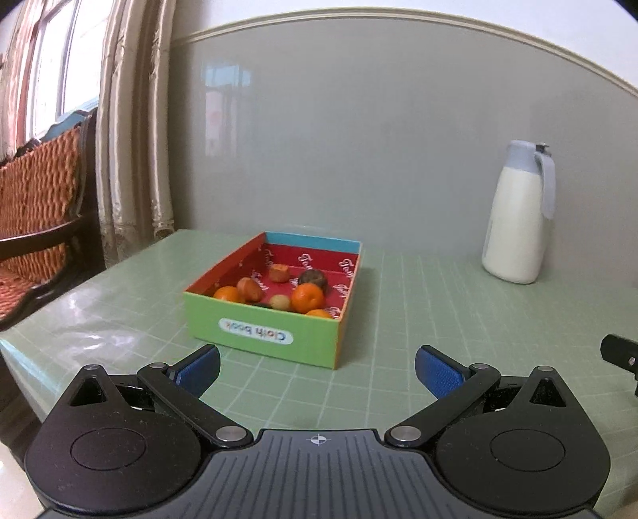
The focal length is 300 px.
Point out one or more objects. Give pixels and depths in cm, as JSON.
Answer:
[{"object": "green gridded table", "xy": [419, 319], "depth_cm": 36.6}]

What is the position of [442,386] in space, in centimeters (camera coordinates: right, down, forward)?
(4.9, 4.4, 10.7)

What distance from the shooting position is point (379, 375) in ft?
0.895

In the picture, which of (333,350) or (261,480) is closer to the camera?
(261,480)

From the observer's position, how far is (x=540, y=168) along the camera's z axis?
384mm

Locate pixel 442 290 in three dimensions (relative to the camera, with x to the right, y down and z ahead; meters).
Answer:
(0.196, 0.023, 0.447)

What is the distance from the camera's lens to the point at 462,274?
507 mm

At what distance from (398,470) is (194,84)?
82.9 cm

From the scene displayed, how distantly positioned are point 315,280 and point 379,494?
358 mm

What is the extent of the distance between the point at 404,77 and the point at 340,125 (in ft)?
0.578

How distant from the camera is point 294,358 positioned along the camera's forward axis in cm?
28.0

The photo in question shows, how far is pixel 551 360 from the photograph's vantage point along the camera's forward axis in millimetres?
274

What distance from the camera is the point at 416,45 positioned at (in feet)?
1.506

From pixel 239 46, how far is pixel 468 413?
784 millimetres

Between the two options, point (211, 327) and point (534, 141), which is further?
point (534, 141)

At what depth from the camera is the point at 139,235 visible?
2.165 feet

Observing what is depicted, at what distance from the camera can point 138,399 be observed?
79 millimetres

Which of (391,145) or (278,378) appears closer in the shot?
(278,378)
